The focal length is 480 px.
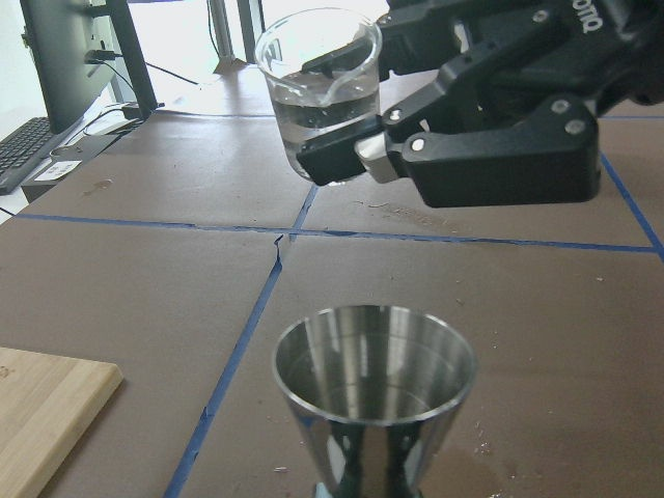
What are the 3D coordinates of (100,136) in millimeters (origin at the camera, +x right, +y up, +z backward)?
(-483, 240, -1001)

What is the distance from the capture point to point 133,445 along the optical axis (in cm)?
35.2

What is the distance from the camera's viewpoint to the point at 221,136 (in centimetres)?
86.2

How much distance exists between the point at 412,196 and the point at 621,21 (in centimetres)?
48.1

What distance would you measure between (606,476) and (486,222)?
318 mm

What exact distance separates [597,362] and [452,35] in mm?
305

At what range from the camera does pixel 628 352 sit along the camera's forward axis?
0.396 metres

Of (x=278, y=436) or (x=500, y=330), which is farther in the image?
(x=500, y=330)

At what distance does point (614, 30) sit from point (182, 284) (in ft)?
1.468

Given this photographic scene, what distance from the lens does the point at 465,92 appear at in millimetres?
162

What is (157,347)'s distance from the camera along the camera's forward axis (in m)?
0.435

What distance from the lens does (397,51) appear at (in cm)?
21.7

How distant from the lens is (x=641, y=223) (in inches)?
21.60

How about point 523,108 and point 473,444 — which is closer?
point 523,108

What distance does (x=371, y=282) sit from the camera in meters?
0.493

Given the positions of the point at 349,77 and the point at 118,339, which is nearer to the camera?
the point at 349,77

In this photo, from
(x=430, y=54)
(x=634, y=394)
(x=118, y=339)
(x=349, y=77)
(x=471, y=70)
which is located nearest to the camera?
(x=471, y=70)

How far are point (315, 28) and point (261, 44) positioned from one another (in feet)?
0.072

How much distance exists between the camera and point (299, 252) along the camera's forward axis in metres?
0.546

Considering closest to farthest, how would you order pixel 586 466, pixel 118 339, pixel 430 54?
pixel 430 54 < pixel 586 466 < pixel 118 339

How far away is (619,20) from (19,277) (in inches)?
23.49

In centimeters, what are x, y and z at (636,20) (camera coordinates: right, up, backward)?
(9.6, 7.4, -15.2)

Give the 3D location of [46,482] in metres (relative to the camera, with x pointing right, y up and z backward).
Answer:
(-0.195, -0.158, -0.327)
